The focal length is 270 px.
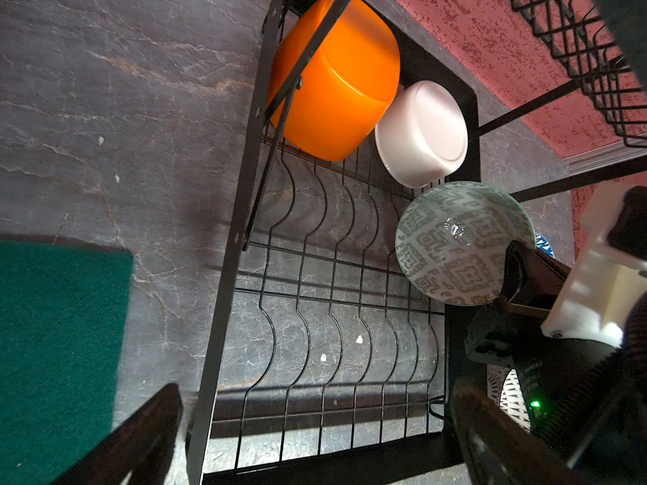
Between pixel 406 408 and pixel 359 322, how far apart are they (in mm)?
111

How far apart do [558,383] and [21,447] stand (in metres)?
0.318

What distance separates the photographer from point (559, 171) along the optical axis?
2.207 ft

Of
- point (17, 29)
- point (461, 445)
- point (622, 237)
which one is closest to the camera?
point (461, 445)

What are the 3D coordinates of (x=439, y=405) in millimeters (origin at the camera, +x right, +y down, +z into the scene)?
(143, 189, 342)

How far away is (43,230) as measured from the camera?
180 millimetres

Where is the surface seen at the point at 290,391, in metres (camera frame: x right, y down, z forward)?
(-0.031, 0.130, 0.254)

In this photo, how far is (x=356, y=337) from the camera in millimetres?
300

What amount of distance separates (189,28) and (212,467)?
0.357 m

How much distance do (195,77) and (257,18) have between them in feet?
0.343

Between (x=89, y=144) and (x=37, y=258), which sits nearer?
(x=37, y=258)

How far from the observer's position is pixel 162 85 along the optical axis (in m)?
0.232

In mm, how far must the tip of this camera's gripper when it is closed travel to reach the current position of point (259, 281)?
169

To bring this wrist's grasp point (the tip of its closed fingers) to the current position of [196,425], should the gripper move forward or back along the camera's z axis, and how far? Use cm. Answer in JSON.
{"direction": "forward", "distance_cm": 8.0}

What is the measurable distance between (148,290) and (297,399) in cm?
15.9

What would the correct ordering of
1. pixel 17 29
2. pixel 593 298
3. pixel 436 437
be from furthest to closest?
pixel 436 437
pixel 17 29
pixel 593 298

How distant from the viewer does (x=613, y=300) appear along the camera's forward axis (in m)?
0.160

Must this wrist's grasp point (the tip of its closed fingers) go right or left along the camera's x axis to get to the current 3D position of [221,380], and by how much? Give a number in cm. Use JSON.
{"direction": "left", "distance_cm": 8.2}

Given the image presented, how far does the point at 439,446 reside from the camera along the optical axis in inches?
11.87

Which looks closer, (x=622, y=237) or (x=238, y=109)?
(x=622, y=237)

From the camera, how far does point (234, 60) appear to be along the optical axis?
0.270 m

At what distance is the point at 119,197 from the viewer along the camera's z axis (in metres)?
0.205

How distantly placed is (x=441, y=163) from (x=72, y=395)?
35.5 centimetres

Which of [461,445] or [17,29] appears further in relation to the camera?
[17,29]

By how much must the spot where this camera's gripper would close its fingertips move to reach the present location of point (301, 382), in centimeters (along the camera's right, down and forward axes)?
(-1.8, 7.5, 16.6)

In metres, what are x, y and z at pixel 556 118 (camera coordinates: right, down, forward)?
(0.516, -0.257, 0.616)

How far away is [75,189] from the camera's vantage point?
19.2 centimetres
